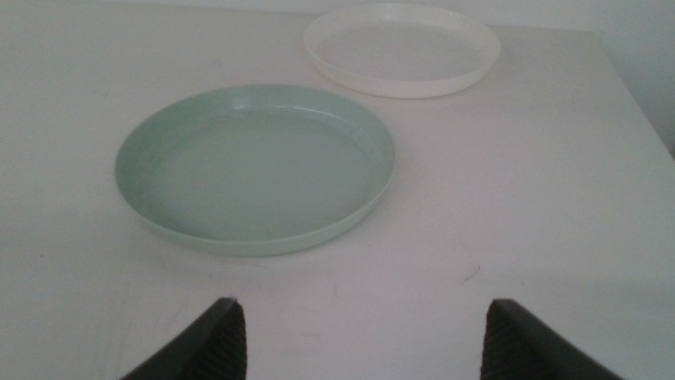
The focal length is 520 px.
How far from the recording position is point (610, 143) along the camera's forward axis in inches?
15.84

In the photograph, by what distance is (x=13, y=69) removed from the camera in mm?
464

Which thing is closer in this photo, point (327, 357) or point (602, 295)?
point (327, 357)

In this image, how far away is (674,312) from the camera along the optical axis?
274 mm

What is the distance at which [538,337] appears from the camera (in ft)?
0.31

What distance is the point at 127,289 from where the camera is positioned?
0.917ft

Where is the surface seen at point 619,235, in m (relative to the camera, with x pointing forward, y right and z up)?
(0.321, 0.172, -0.027)

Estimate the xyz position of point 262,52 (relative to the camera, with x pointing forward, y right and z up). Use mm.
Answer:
(524, -75, 138)

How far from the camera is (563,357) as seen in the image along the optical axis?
0.09 metres

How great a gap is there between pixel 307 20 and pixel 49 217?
37.3 cm

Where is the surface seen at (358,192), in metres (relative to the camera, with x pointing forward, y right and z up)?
(0.348, 0.014, -0.002)

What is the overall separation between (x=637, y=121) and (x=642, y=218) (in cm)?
13.3

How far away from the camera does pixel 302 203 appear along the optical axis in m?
0.34

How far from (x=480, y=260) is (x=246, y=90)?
0.786 feet

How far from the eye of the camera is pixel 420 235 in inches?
12.50

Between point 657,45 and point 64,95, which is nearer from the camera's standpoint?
point 64,95

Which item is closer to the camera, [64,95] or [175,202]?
[175,202]

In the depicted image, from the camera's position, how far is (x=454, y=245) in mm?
311

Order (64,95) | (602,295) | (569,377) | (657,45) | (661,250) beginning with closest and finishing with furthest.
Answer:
(569,377) < (602,295) < (661,250) < (64,95) < (657,45)

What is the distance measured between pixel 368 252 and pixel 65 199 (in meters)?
0.20

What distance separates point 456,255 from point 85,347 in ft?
0.66

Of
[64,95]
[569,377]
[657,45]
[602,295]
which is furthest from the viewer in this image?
[657,45]

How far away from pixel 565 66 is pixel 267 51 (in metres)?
0.29
